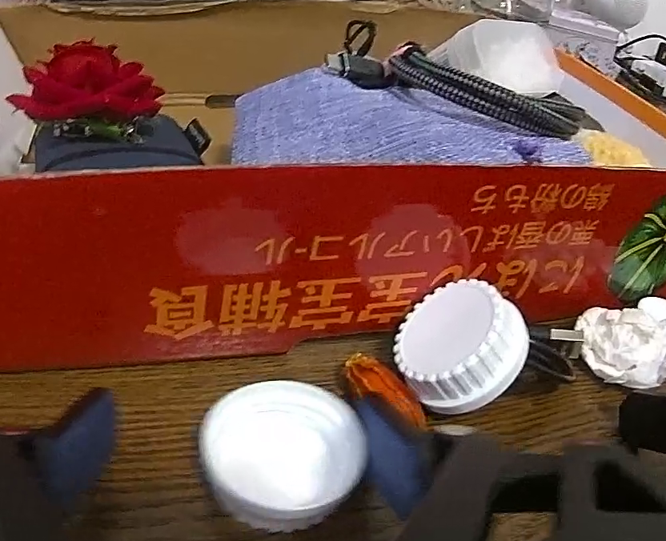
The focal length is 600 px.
the blurred white cap seen at 282,461-the crumpled tissue seen at 626,346 closer to camera - The blurred white cap
the ribbed white lid seen at 462,346 camera range - 7 inches
range delta the purple cloth seen at 370,121 minus the red cardboard box seen at 49,273 - 3 inches
